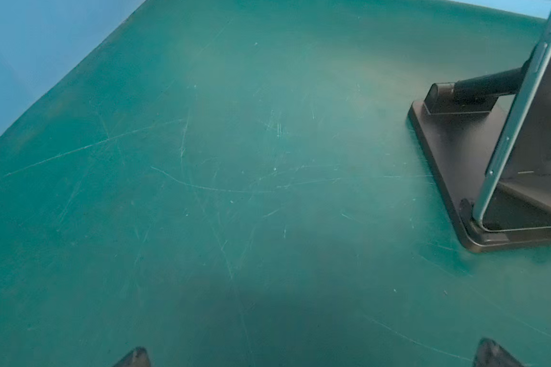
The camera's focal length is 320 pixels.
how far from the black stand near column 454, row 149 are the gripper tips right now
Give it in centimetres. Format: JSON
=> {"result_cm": 16.9}
